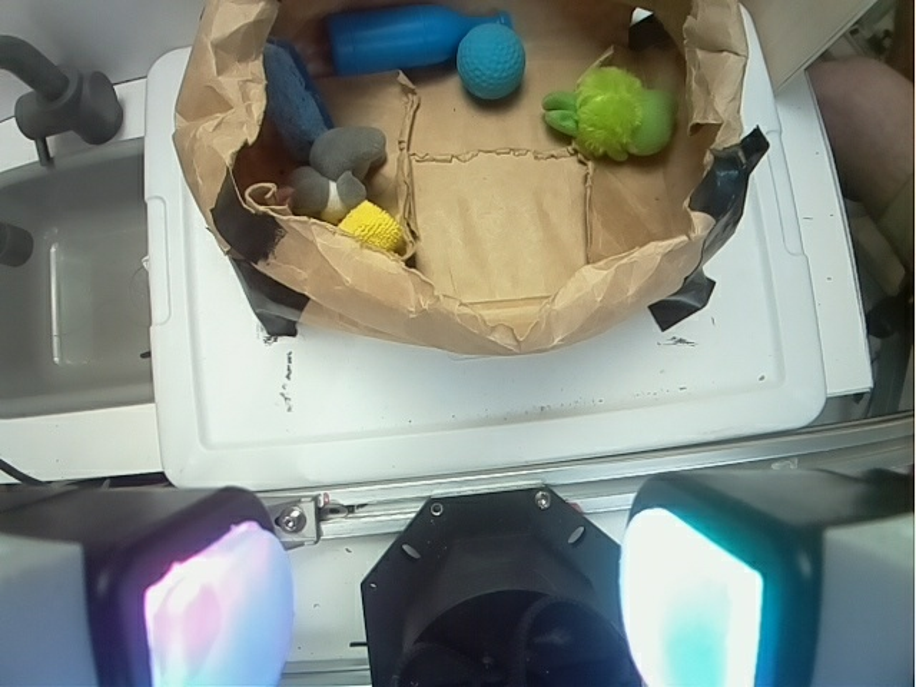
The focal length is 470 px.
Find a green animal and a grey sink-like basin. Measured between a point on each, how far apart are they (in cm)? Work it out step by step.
Green animal: at (613, 115), depth ≈ 24.7 cm
Grey sink-like basin: at (72, 315), depth ≈ 34.6 cm
Offset in the image plane ≈ 38.7 cm
Depth offset = 34.6 − 24.7 = 9.9 cm
Straight-line distance = √(offset in the image plane² + depth offset²) = √(38.7² + 9.9²) = 39.9 cm
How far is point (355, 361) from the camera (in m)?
0.282
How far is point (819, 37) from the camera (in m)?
0.237
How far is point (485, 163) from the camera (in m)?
0.283
